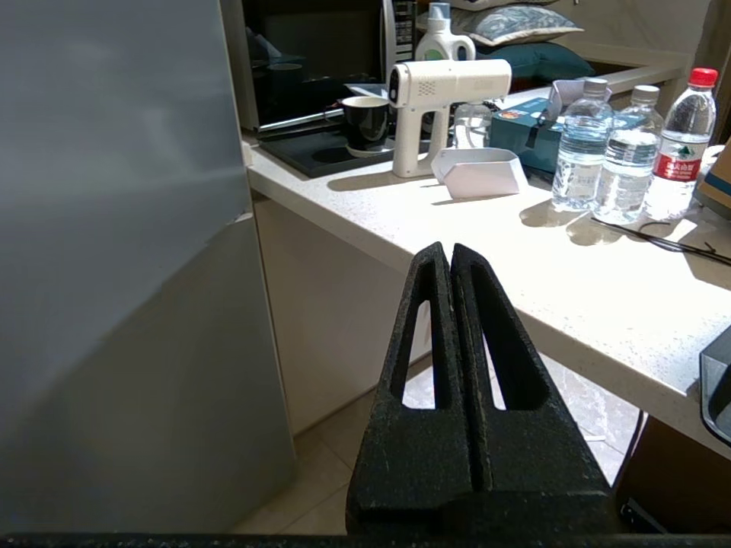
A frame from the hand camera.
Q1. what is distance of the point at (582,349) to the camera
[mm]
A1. 435

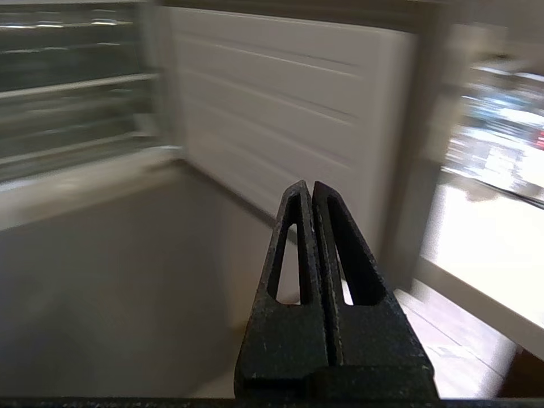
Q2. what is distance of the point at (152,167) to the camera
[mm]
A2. 707

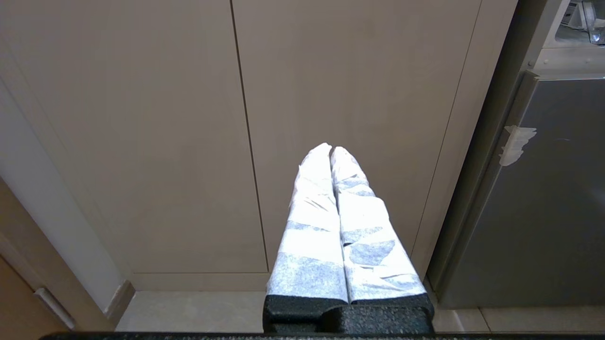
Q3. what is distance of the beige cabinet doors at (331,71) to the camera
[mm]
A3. 797

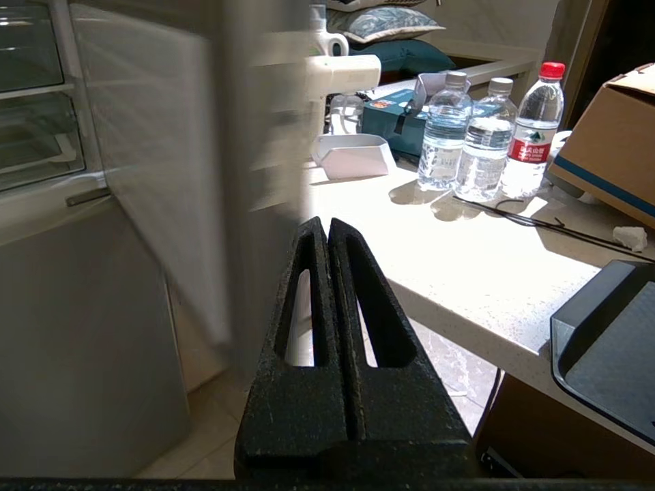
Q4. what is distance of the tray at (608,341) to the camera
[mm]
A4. 442

